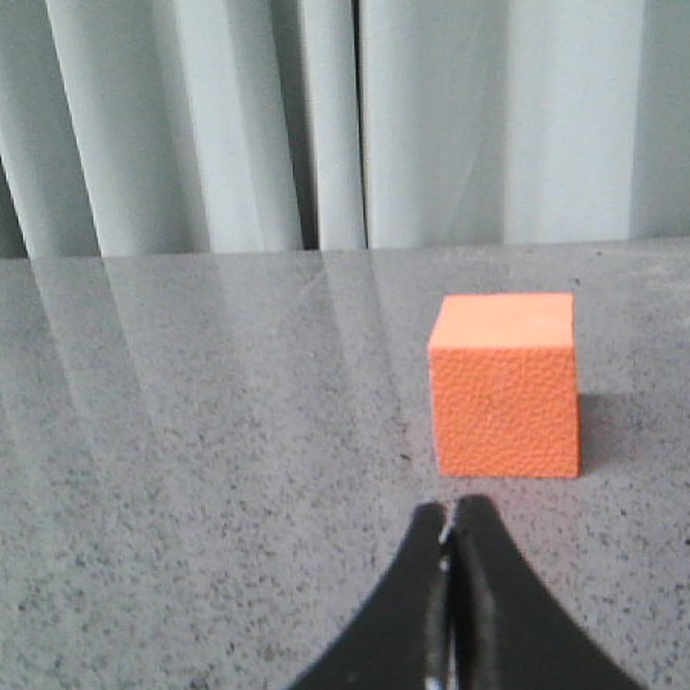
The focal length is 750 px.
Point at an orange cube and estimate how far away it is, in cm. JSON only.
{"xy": [502, 348], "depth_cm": 29.4}
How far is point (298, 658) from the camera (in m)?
0.233
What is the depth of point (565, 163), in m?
0.638
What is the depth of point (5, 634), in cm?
25.2
